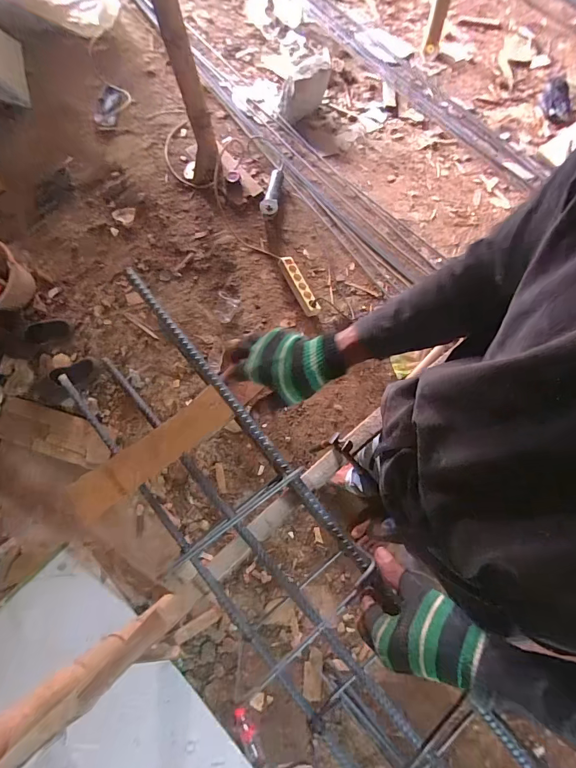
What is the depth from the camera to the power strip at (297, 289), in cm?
149.5
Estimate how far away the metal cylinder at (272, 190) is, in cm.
159.3
